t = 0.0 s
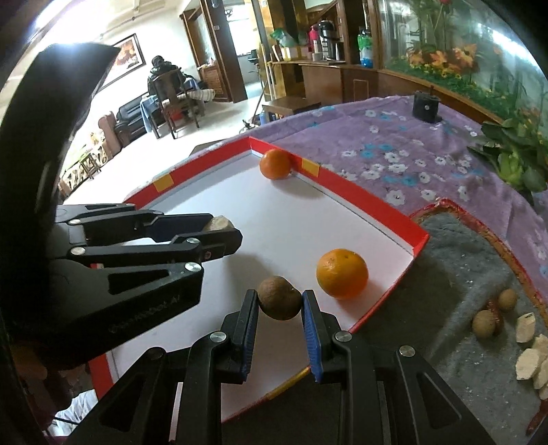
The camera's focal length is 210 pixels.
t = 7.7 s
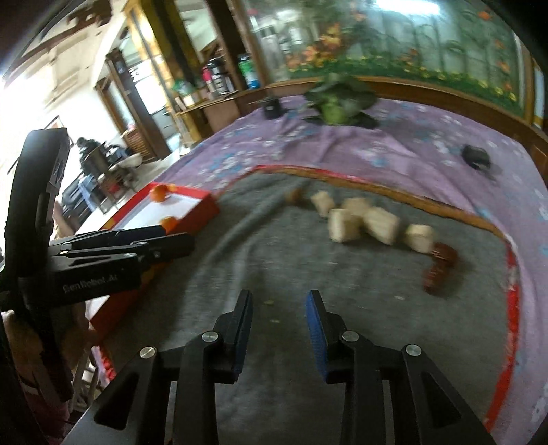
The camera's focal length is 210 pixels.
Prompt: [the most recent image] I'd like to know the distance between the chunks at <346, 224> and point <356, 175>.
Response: Around 10.6 centimetres.

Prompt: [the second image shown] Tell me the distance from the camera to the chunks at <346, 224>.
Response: I'd estimate 18.0 centimetres.

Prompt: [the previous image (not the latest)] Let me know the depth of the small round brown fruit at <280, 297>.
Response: Maybe 10.9 centimetres.

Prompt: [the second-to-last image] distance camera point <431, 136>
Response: Close to 27.3 centimetres.

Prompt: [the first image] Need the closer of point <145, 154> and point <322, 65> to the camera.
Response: Looks like point <322, 65>.

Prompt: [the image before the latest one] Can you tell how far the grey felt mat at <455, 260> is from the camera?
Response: About 13.7 centimetres from the camera.

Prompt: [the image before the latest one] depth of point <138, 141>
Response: 296.7 centimetres or so.

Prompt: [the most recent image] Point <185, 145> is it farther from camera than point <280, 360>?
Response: Yep

